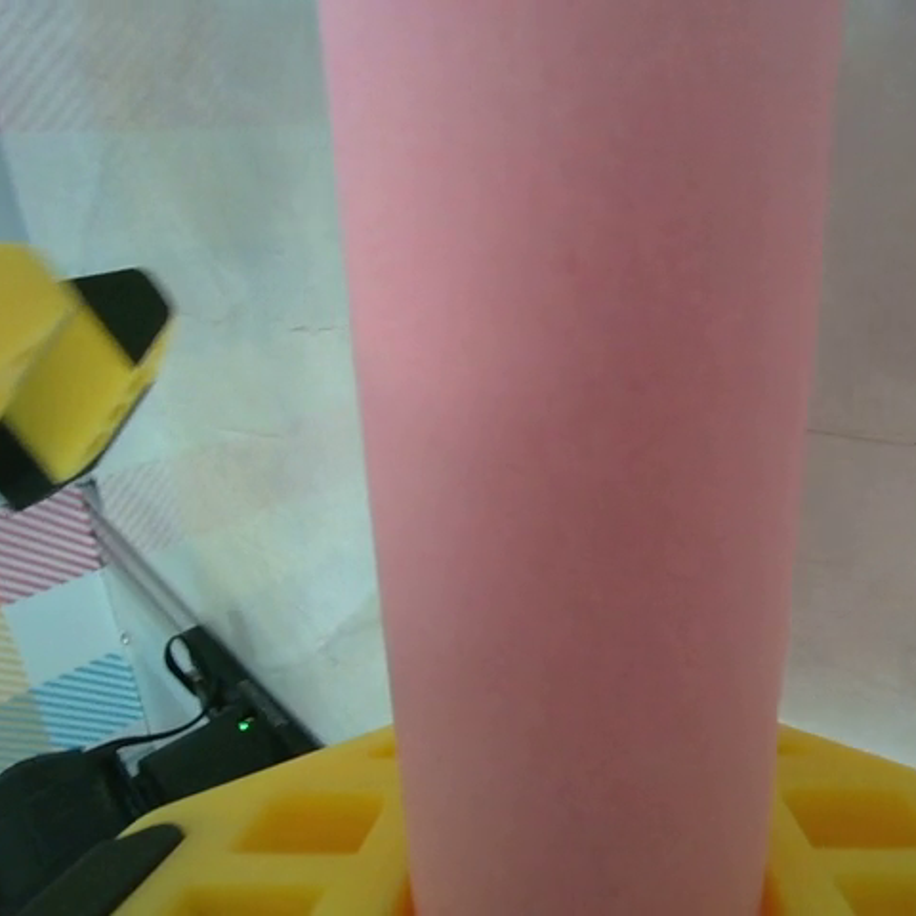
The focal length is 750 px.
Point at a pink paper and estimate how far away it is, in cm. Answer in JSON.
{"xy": [584, 182], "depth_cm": 4.2}
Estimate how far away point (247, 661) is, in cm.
44.4
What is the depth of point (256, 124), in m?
0.245
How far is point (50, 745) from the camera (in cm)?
64.6
